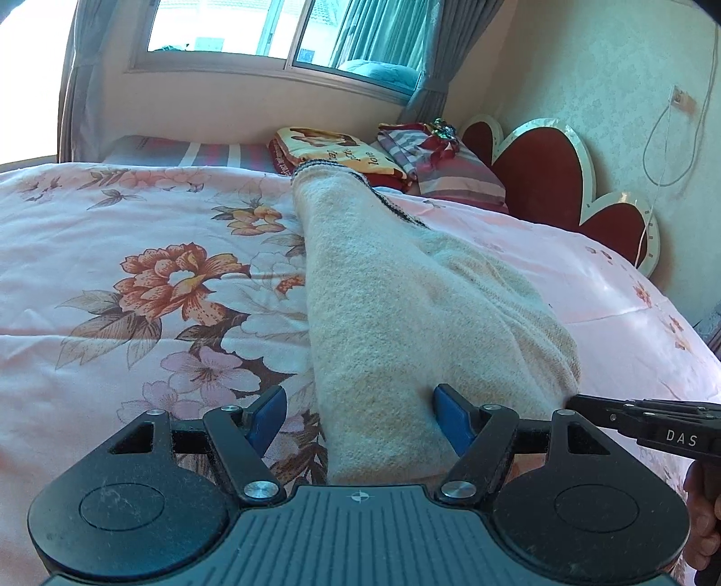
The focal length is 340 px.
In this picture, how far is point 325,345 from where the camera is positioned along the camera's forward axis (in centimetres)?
16.7

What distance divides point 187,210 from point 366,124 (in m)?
1.814

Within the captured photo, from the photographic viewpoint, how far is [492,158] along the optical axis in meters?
1.729

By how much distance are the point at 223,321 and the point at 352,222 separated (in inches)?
4.44

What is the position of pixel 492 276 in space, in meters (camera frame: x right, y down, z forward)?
(0.111, -0.029, 0.266)

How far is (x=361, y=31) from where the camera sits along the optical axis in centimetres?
228.1

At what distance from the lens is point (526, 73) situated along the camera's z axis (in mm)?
1469

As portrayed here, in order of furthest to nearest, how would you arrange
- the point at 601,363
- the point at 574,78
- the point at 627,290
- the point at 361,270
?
the point at 574,78, the point at 627,290, the point at 601,363, the point at 361,270

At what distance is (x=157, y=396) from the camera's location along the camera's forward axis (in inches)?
5.86

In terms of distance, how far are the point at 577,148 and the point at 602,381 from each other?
1466 millimetres

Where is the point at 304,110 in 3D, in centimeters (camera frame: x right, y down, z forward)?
(-31.2, -112.2, 161.3)

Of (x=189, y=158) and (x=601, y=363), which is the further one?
(x=189, y=158)

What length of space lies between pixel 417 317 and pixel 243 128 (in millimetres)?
1824

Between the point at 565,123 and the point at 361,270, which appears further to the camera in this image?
the point at 565,123

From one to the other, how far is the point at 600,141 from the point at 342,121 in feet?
4.620

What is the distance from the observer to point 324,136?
1.535 meters

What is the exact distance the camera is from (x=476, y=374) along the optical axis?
0.551 ft

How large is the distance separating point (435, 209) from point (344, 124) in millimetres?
1579

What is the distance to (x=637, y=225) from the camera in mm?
1000

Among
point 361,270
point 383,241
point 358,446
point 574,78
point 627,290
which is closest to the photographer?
point 358,446

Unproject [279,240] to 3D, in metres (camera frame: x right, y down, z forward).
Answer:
(-0.077, -0.068, 0.308)

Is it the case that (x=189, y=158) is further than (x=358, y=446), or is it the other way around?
(x=189, y=158)

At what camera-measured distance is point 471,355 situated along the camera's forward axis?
0.175m
